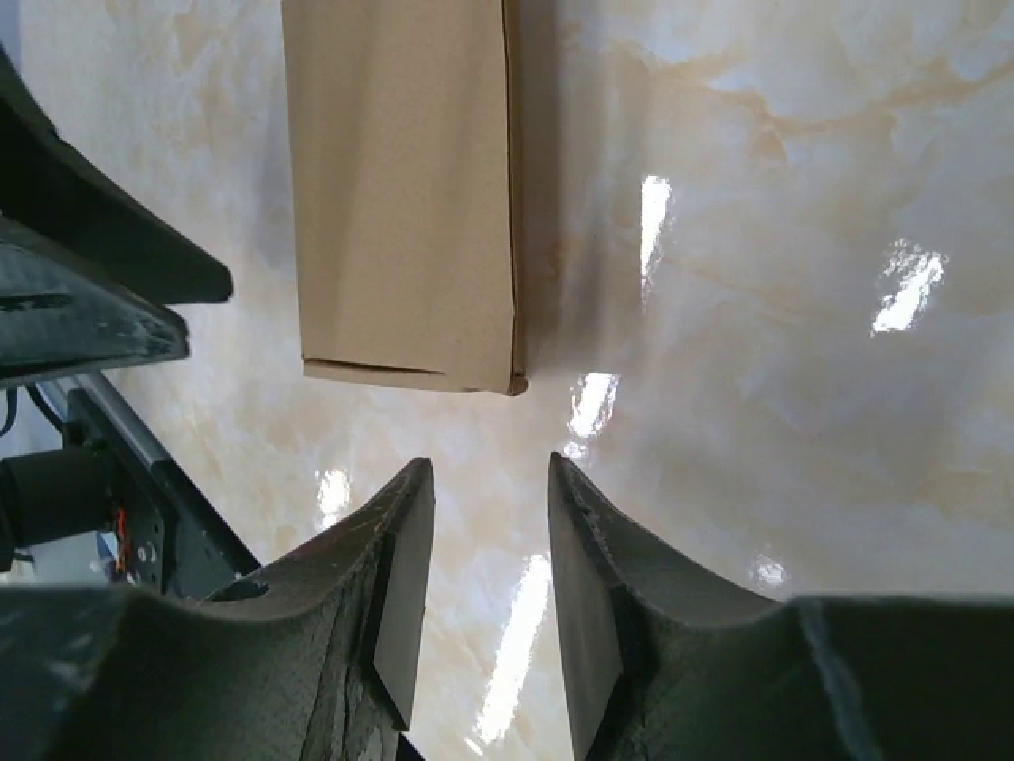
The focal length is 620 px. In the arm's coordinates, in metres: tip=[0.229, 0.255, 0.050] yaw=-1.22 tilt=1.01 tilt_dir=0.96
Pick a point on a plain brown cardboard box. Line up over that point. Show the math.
Plain brown cardboard box: at (400, 107)
Going straight down, the gripper lands at: (584, 446)
Gap right in the picture ~ -0.039 m
Gap up in the picture ~ 0.093 m
Picture right, in the arm's axes = (cos(yaw), sin(yaw)) = (cos(-1.22), sin(-1.22)) = (0.344, -0.939)
Picture up, in the arm's axes = (-sin(yaw), cos(yaw)) = (0.939, 0.344)
Move = gap right * picture right + gap up * picture up = -0.039 * (0.344, -0.939) + 0.093 * (0.939, 0.344) = (0.074, 0.069) m
New position = tip + move = (0.229, 0.255) + (0.074, 0.069) = (0.303, 0.324) m
Length of the move = sqrt(0.074**2 + 0.069**2) = 0.101 m
Lined up to begin with (within 0.02 m)? 0.101 >= 0.02, so no
